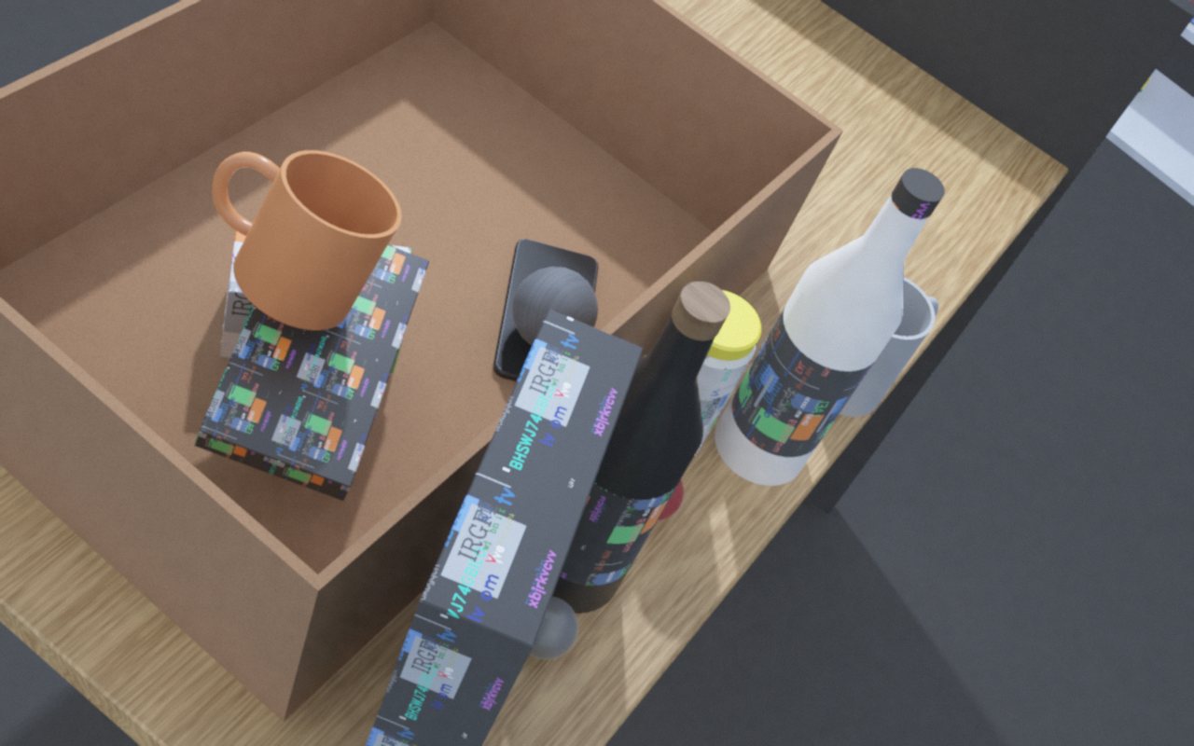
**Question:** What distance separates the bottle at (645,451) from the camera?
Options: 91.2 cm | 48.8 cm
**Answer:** 91.2 cm

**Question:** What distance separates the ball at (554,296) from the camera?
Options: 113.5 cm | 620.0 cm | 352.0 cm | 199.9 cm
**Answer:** 113.5 cm

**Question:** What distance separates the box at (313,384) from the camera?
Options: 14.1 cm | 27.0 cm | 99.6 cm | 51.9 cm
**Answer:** 99.6 cm

